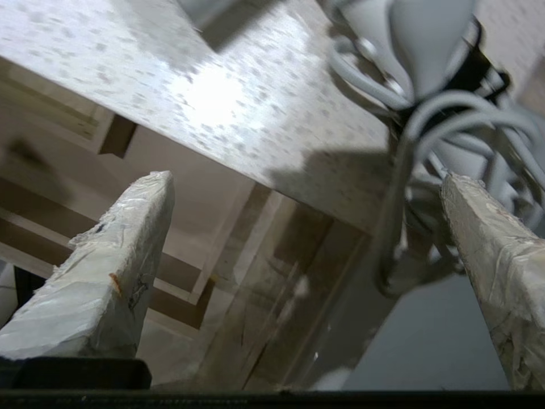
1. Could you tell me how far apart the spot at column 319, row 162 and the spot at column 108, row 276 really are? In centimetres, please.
Around 13.7 cm, point to point.
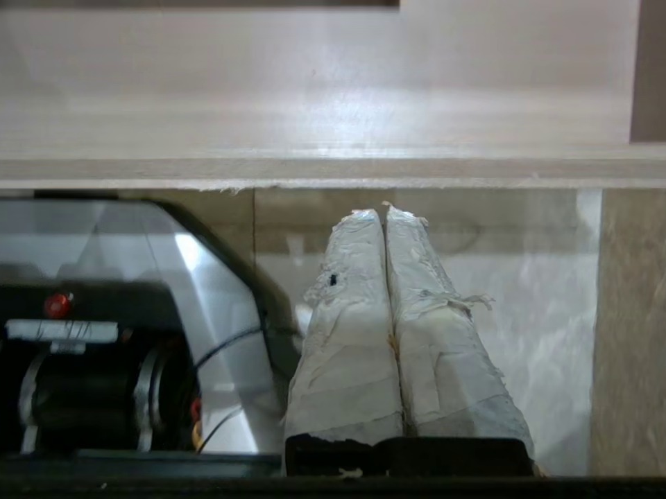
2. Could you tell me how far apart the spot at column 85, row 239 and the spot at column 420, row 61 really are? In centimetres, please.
Around 40.5 cm, point to point.
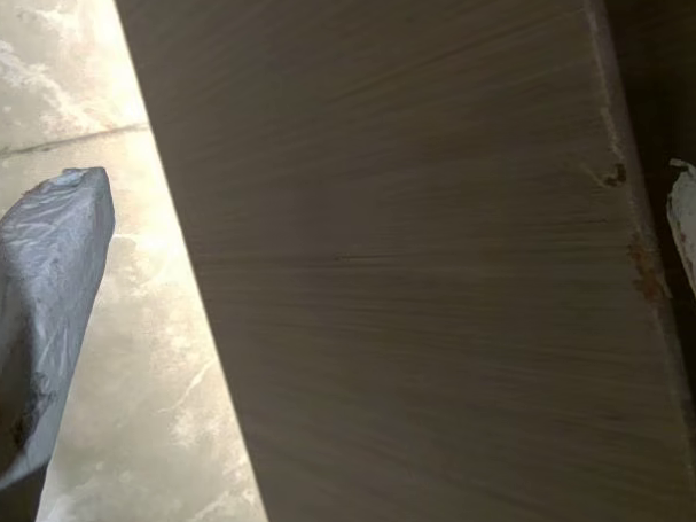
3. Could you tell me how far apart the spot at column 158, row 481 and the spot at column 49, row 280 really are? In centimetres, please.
Around 50.7 cm, point to point.
